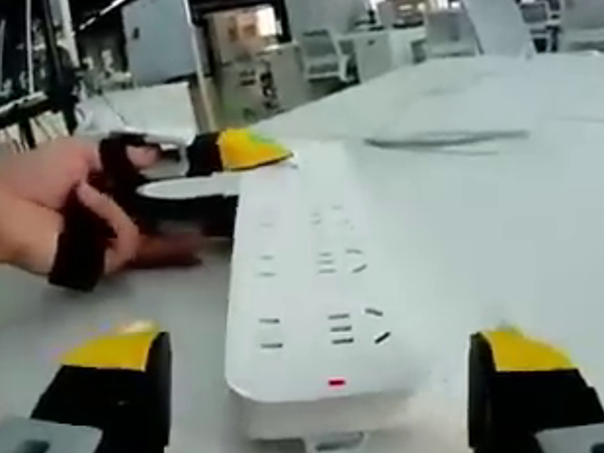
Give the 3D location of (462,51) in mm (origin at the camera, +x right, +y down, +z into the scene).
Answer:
(1331, -1407, 2989)

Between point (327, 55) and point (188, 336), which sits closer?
point (188, 336)

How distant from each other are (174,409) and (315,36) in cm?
396.6

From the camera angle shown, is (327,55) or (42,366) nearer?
(42,366)

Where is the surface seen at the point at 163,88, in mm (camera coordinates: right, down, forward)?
(-714, -677, 1924)

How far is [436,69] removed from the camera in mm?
887

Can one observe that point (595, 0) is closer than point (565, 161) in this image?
No

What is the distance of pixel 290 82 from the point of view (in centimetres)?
418.5

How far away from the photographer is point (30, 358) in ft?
0.659

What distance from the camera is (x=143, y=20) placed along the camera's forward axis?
93.68 inches

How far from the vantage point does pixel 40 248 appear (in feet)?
0.715

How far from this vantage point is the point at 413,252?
24.7 centimetres

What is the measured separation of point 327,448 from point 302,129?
486 millimetres

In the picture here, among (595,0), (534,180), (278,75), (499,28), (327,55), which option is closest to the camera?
(534,180)

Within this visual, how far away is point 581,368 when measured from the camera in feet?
0.443

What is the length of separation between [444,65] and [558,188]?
30.87 inches

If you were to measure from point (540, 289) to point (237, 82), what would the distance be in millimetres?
5100

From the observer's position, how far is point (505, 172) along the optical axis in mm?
318

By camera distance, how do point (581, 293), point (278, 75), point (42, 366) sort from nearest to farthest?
point (581, 293)
point (42, 366)
point (278, 75)

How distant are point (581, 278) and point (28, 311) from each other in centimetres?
35.0

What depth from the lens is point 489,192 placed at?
294 millimetres

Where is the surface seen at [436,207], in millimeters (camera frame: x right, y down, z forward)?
(99, -12, 292)

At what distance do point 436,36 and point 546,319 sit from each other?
348.8 cm
